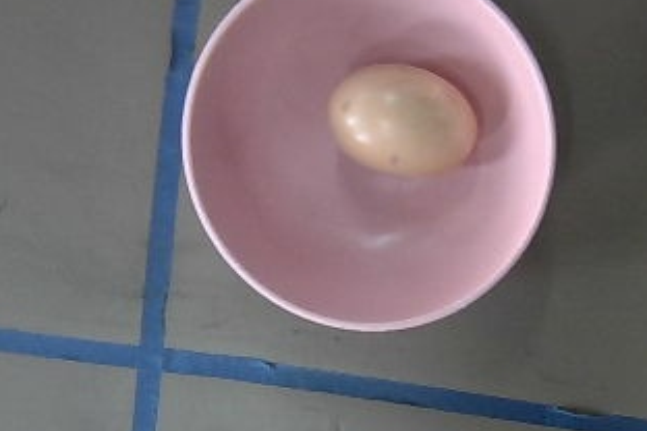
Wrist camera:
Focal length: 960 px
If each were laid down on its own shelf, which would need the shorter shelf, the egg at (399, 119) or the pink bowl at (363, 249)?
the egg
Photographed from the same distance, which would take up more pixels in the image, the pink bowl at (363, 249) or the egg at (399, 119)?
the pink bowl
